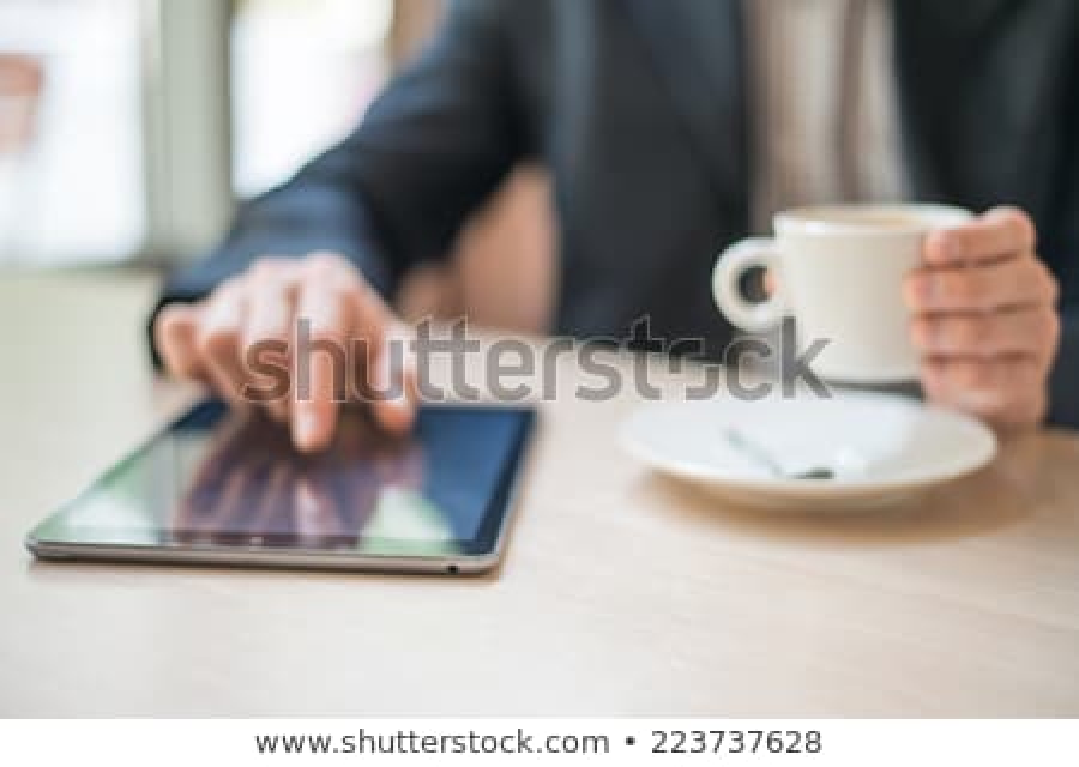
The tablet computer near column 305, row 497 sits 81 centimeters from the camera.
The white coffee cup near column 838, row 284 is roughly 7 centimeters across.
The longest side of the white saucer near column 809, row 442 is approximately 15 centimeters.
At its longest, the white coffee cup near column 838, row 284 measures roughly 11 centimeters.
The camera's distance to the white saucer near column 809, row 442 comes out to 87 centimeters.
